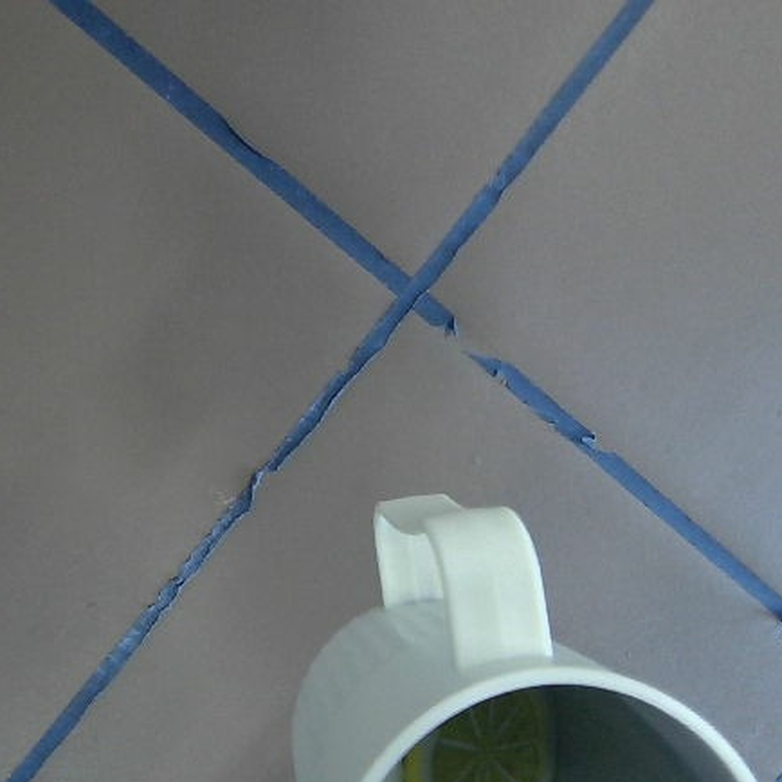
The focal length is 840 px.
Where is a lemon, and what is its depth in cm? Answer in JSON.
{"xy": [476, 779], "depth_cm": 21.5}
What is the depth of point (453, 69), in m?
0.35
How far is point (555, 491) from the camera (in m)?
0.42
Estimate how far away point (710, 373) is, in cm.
42.0
